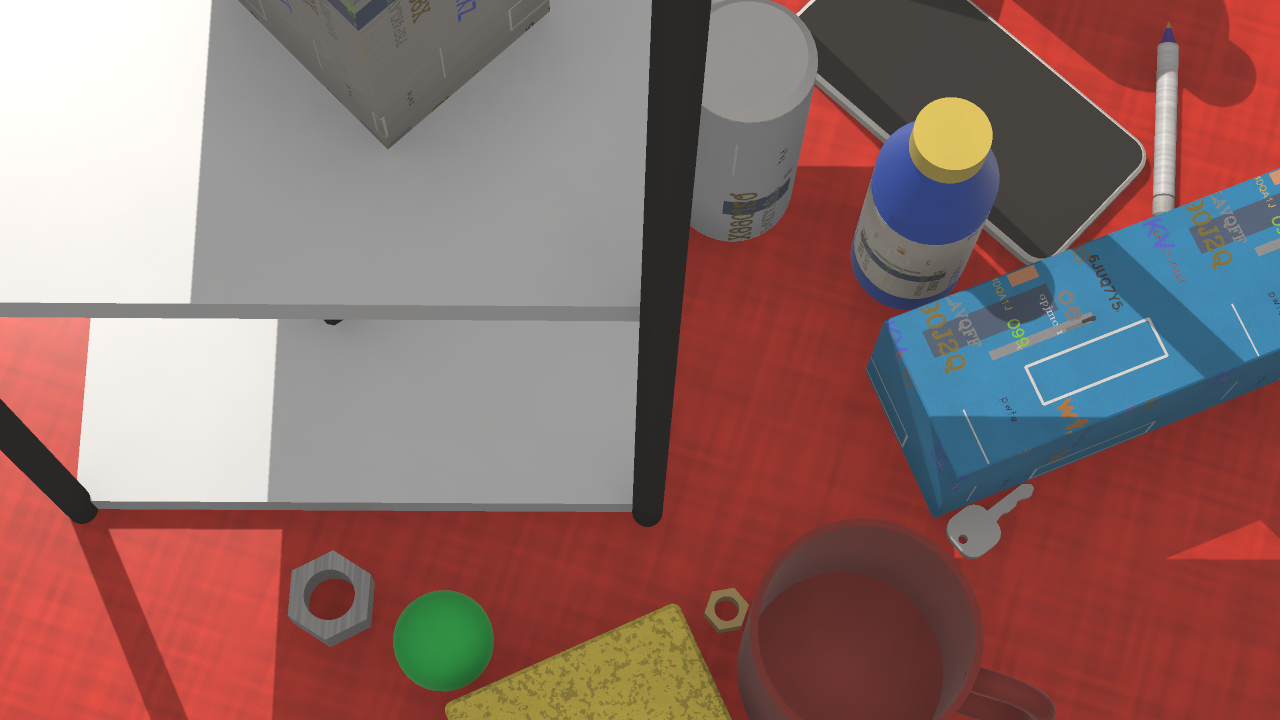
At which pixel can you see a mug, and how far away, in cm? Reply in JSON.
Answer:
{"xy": [872, 634], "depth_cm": 88.1}

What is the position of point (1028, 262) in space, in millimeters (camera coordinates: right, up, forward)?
(169, 42, 930)

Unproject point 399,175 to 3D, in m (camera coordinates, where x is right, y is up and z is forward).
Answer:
(-0.074, 0.057, 0.662)

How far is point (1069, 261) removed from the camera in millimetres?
864

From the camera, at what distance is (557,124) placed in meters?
0.67

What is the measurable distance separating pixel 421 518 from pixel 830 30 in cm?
28.4

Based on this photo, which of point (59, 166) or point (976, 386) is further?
point (976, 386)

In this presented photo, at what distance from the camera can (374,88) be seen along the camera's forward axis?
62.3 cm

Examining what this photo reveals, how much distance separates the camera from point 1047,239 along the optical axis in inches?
36.63

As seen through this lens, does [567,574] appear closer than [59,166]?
No

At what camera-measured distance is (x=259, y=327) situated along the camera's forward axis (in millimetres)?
908

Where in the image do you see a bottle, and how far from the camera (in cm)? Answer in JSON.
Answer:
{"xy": [926, 205], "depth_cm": 83.1}

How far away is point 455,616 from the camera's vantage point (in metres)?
0.85

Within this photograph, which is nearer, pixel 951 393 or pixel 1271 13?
pixel 951 393

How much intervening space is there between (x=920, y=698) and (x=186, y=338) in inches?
13.43

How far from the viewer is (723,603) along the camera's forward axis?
2.913ft

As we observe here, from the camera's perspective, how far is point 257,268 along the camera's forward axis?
0.65 metres

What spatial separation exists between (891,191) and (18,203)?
0.34 metres

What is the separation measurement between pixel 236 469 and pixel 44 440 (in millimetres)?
87
